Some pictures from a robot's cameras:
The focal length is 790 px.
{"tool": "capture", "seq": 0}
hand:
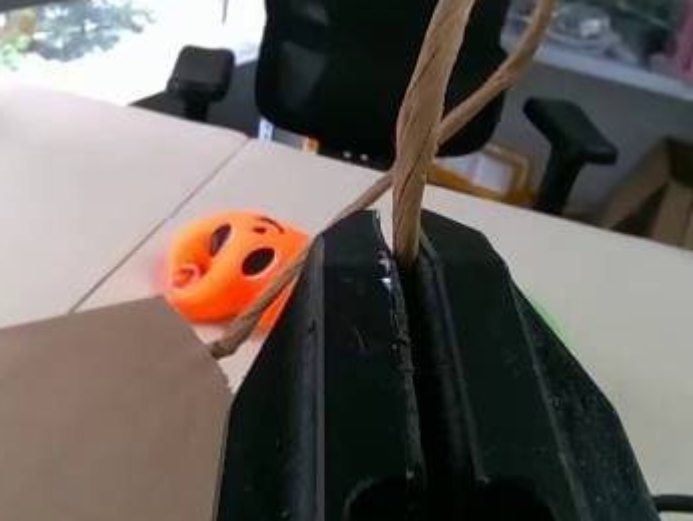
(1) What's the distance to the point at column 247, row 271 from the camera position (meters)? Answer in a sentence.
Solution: Judging by eye, the point at column 247, row 271 is 0.420 m from the camera.
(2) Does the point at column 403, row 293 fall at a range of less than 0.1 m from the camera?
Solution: yep
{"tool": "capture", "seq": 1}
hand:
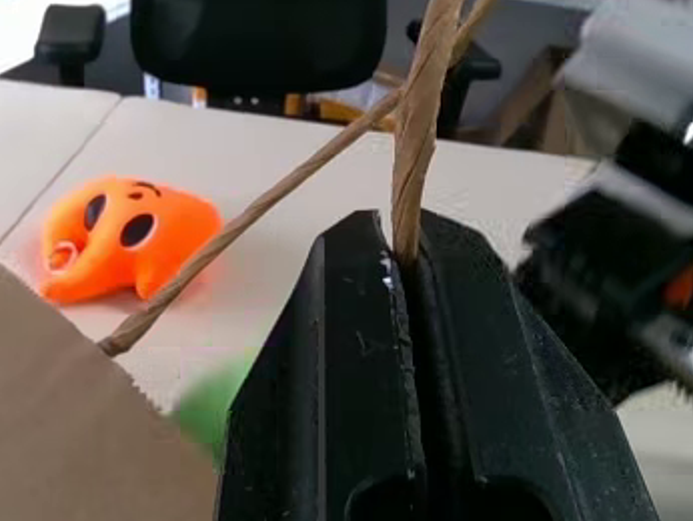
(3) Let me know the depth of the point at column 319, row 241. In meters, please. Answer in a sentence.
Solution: From where the picture was taken, the point at column 319, row 241 is about 0.085 m away.
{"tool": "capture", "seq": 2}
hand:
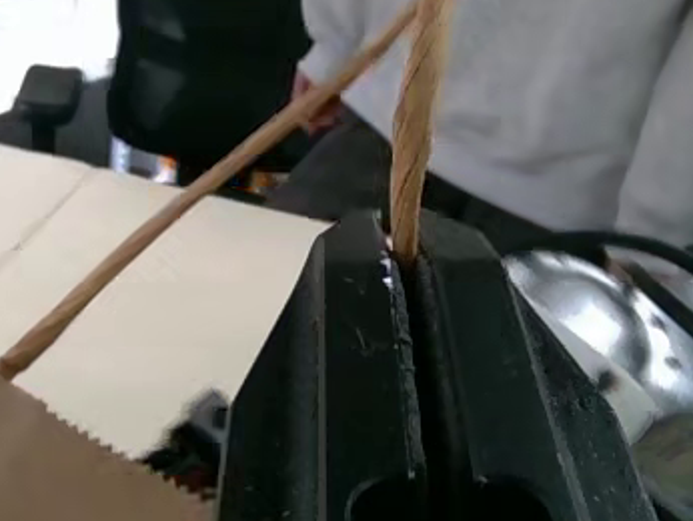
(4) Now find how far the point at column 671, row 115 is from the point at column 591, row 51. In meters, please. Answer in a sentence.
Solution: Between the point at column 591, row 51 and the point at column 671, row 115, the distance is 0.081 m.
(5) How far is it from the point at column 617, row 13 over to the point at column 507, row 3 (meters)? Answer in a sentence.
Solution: The vector from the point at column 617, row 13 to the point at column 507, row 3 has a length of 0.089 m.
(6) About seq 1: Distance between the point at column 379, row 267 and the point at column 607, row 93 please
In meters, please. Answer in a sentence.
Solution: In the real scene, the point at column 379, row 267 and the point at column 607, row 93 are separated by 0.144 m, point to point.
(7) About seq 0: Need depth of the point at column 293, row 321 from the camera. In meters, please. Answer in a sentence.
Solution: The distance from the camera to the point at column 293, row 321 comes out to 0.075 m.
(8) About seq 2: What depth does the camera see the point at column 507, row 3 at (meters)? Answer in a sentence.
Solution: From the lens, the point at column 507, row 3 is about 0.635 m away.
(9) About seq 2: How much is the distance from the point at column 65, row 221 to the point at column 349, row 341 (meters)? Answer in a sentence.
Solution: A string stretched from the point at column 65, row 221 to the point at column 349, row 341 would measure 0.524 m.
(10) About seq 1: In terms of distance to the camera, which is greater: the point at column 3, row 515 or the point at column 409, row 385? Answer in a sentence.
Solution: Between the point at column 3, row 515 and the point at column 409, row 385, the one lying at greater depth is the point at column 3, row 515.
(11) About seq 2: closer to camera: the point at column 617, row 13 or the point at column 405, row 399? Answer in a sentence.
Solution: Out of the point at column 617, row 13 and the point at column 405, row 399, closest to the camera is the point at column 405, row 399.
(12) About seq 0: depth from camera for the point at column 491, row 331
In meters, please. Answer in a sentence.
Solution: The point at column 491, row 331 has a depth from the camera of 0.071 m.
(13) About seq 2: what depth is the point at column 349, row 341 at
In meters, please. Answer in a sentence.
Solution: The distance between the lens and the point at column 349, row 341 is 0.069 m.
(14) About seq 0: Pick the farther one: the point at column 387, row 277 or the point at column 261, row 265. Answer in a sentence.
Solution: Of the pair the point at column 387, row 277 and the point at column 261, row 265, the one farther out is the point at column 261, row 265.
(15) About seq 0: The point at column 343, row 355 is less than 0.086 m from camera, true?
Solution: yep
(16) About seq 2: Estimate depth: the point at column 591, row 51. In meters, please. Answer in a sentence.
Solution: The distance from the camera to the point at column 591, row 51 comes out to 0.609 m.
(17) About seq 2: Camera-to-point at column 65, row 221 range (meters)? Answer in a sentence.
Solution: The distance from the camera to the point at column 65, row 221 is 0.551 m.
